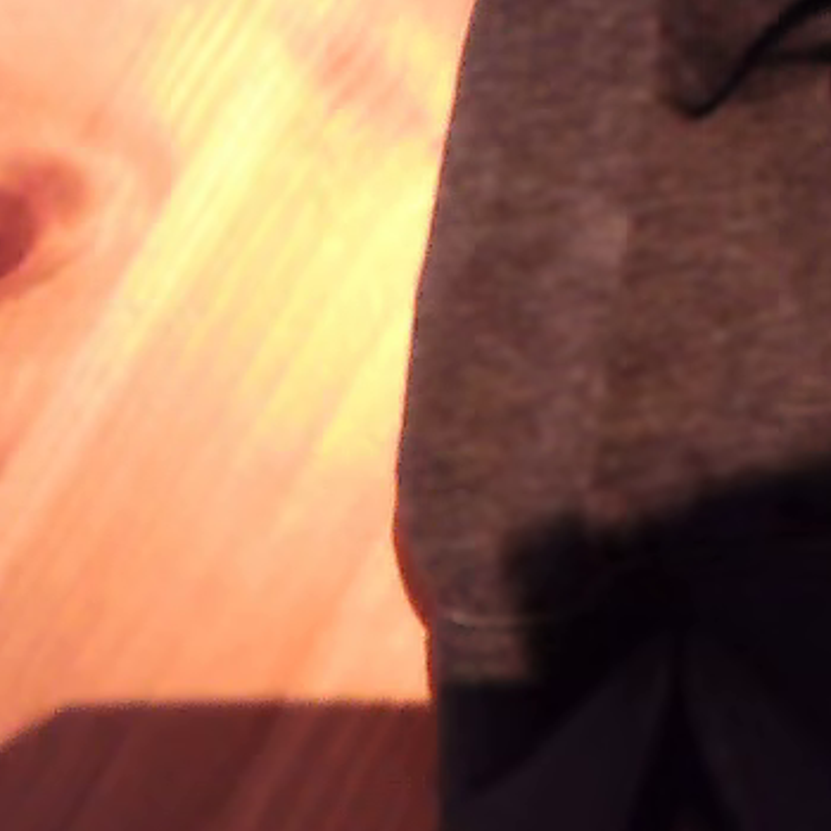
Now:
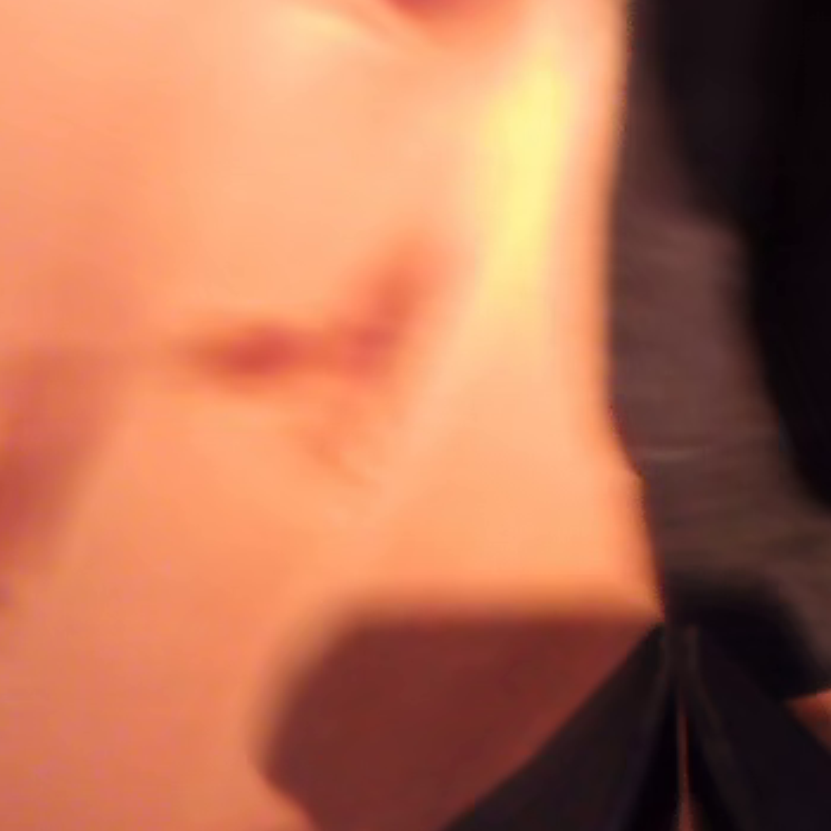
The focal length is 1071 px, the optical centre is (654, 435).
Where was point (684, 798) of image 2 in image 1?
on the gripper
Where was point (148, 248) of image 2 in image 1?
out of view
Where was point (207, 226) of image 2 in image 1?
out of view
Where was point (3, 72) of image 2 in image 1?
out of view
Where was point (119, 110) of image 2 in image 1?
out of view
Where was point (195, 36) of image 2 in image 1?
out of view
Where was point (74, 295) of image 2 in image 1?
out of view
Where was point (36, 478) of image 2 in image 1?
out of view
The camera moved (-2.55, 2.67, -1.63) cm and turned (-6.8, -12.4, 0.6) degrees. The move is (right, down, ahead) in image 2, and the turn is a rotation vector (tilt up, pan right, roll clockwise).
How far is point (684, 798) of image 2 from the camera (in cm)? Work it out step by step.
Same point in image 1: it moves with the camera, so can't triangulate
Depth by eye ≈ 12.2 cm
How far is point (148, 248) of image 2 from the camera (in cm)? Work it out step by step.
Same point in image 1: out of view, so can't triangulate
Depth by eye ≈ 18.1 cm
